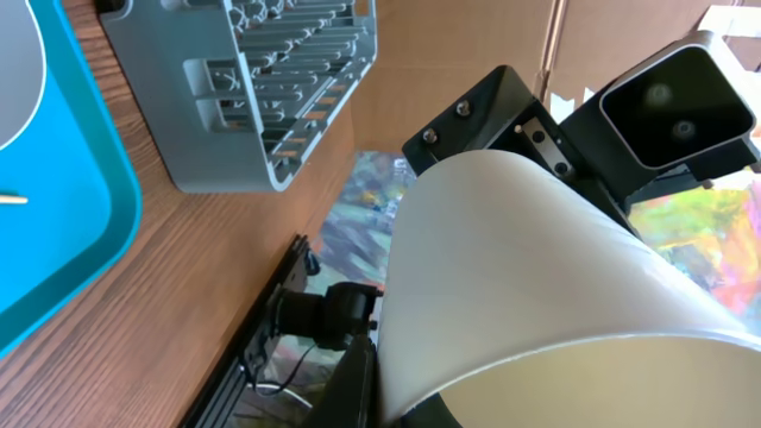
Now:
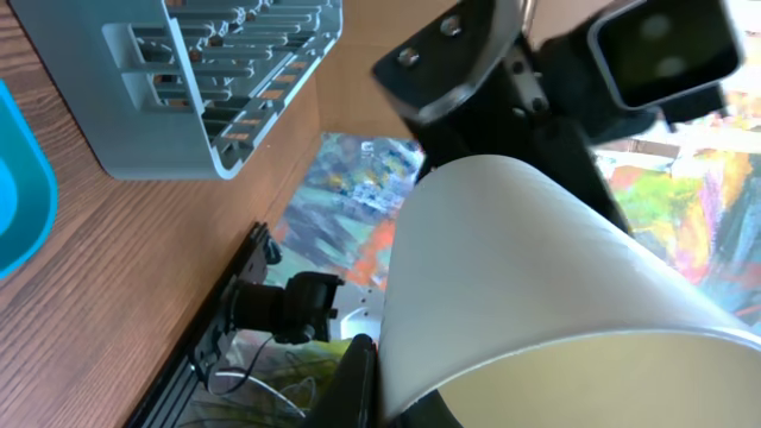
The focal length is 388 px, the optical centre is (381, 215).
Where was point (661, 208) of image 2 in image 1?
[704, 221]
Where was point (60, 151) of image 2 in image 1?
[142, 167]
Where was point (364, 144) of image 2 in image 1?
[397, 161]
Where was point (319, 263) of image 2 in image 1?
[352, 277]
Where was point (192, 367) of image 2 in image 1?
[241, 368]
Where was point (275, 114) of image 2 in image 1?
[319, 133]
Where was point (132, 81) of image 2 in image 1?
[204, 106]
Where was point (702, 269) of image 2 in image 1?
[752, 285]
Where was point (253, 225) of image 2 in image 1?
[295, 237]
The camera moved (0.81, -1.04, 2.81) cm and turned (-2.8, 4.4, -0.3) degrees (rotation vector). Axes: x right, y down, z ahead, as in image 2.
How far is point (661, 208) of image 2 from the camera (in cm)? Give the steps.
In image 1: (704, 221)
Lens distortion: small
With the camera's turn undone = (704, 221) rotated by (2.8, -4.4, 0.3) degrees = (657, 204)
Shift in x = 657 - 661 = -4 px, too small to triangulate
Depth: about 100.5 cm
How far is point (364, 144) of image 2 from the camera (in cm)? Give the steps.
In image 1: (397, 161)
Lens distortion: small
With the camera's turn undone = (397, 161) rotated by (2.8, -4.4, 0.3) degrees = (368, 142)
Shift in x = 368 - 364 = 4 px, too small to triangulate
Depth: about 108.8 cm
